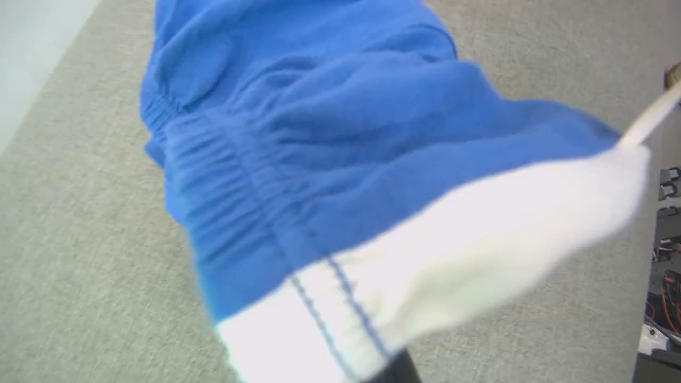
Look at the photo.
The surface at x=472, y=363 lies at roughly 0.13 m from the camera.
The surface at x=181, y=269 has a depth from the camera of 0.15 m.
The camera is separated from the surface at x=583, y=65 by 0.19 m.
